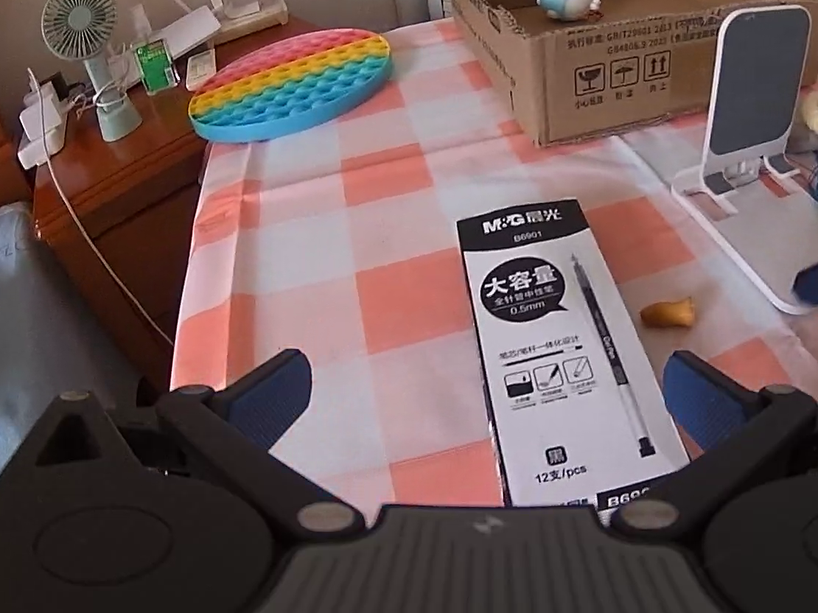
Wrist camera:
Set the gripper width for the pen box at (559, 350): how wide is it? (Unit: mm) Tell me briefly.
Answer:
To fit around the pen box at (559, 350), the fingers should spread 62 mm.
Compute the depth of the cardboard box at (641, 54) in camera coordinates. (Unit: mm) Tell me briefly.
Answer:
Seen from the camera, the cardboard box at (641, 54) lies at a depth of 319 mm.
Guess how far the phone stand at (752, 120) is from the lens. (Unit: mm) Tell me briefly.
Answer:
The distance between the lens and the phone stand at (752, 120) is 260 mm.
